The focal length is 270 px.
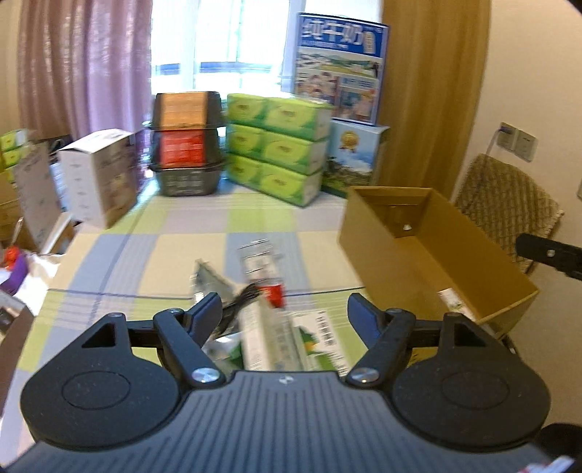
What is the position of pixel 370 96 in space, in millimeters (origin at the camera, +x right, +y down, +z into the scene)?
(211, -339, 602)

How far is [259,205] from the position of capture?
0.65 meters

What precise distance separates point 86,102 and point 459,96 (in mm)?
1814

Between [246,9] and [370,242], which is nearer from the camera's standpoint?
[370,242]

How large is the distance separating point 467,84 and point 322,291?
0.93 metres

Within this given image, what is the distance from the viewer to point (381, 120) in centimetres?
75.8

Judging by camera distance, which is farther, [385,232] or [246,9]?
[246,9]

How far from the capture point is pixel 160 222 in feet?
1.83

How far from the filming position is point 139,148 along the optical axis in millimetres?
584

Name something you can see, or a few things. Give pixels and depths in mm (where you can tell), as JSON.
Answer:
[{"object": "open carton", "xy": [429, 251], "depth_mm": 558}, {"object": "clear packet", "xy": [256, 257]}, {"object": "white label", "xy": [451, 299]}, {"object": "green-and-white pack", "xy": [317, 342], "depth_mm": 326}, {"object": "checked cloth", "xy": [153, 255], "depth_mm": 469}, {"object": "red-capped tube", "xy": [274, 294], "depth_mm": 410}]

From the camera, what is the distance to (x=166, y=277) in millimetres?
431

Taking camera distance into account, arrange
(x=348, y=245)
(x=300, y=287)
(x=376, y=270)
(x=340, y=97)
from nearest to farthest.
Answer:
1. (x=376, y=270)
2. (x=300, y=287)
3. (x=348, y=245)
4. (x=340, y=97)

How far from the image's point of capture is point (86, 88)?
3.461 ft

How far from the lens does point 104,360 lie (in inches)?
2.20

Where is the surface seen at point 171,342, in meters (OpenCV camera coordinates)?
(-0.035, 0.034, 0.073)

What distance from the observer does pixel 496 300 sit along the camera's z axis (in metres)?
0.36

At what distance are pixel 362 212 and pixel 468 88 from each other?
79.4 cm

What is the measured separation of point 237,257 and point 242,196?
0.778 ft
